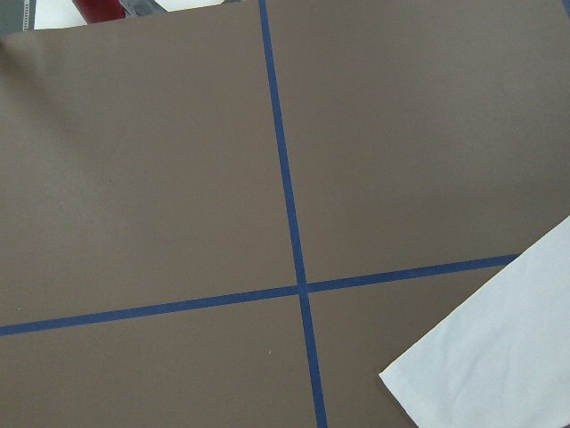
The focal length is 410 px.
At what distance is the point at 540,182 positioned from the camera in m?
0.470

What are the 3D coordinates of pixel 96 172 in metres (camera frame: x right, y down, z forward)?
(-0.229, -0.053, 0.503)

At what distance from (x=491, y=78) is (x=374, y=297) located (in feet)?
1.020

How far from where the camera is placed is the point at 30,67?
554mm

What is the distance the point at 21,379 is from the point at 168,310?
0.168 meters

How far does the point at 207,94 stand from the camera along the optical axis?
52.8cm

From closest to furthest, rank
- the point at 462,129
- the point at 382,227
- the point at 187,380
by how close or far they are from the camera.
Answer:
the point at 187,380 → the point at 382,227 → the point at 462,129

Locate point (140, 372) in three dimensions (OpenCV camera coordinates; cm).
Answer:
(-15.1, 16.2, 43.1)

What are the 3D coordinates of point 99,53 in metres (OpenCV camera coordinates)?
(-0.250, -0.218, 0.555)

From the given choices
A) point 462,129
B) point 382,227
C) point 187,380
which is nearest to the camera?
point 187,380

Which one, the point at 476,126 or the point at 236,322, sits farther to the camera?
the point at 476,126

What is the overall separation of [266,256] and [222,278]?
0.055 m

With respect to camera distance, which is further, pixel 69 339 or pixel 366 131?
pixel 366 131

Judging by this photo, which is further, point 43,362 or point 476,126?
point 476,126

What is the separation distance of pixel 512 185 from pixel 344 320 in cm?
24.6

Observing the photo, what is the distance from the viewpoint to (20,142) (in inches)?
20.51

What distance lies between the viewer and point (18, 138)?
0.523 m

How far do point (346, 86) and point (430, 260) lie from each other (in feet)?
0.779

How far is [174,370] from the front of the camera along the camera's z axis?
430 mm

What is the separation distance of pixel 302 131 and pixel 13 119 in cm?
37.2

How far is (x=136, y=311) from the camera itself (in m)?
0.450

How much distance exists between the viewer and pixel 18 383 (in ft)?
1.423

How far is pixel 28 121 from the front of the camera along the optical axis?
52.9 cm
